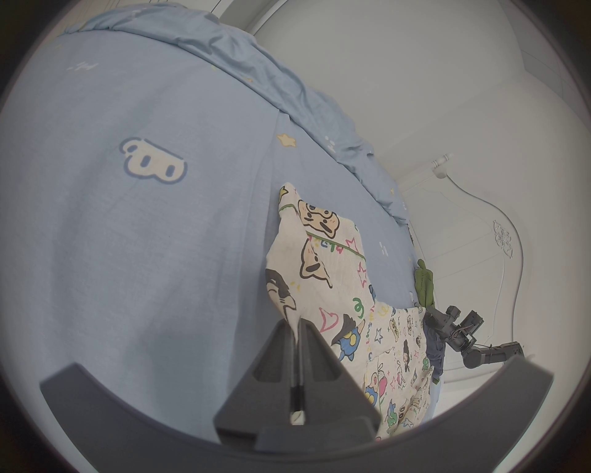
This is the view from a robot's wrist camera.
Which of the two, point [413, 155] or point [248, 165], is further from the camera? Point [413, 155]
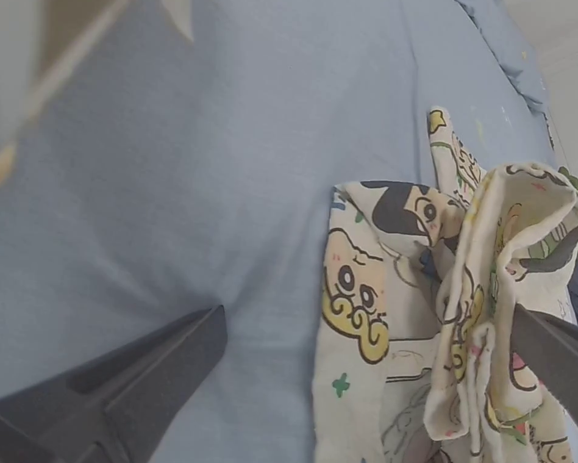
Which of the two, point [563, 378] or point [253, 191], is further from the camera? Point [253, 191]
